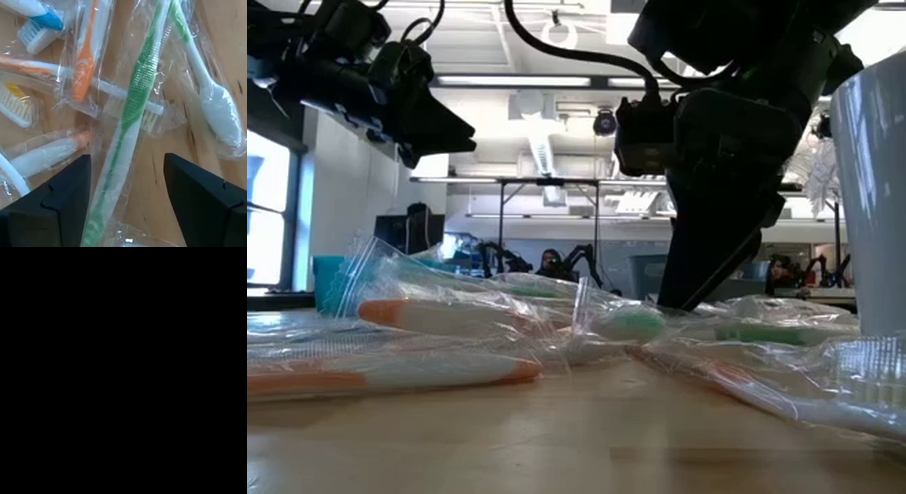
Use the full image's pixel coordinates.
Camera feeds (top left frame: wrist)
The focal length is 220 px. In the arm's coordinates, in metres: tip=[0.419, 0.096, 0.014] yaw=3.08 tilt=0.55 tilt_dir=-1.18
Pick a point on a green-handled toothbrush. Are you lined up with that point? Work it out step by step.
Green-handled toothbrush: at (134, 97)
Going straight down, the gripper lands at: (131, 160)
Gap right in the image ≈ 0.002 m
Gap up in the image ≈ 0.031 m
Image right, in the arm's axes = (cos(yaw), sin(yaw)) = (cos(3.08), sin(3.08)) = (-0.998, 0.062)
Image up, in the arm's axes = (-sin(yaw), cos(yaw)) = (-0.062, -0.998)
Move = gap right * image right + gap up * image up = 0.002 * (-0.998, 0.062) + 0.031 * (-0.062, -0.998) = (-0.004, -0.031) m
Goal = tip + move = (0.419, 0.096) + (-0.004, -0.031) = (0.415, 0.065) m
Distance to move = sqrt((-0.004)^2 + (-0.031)^2) = 0.031 m
Lined up (within 0.02 m)? 0.031 >= 0.02, so no
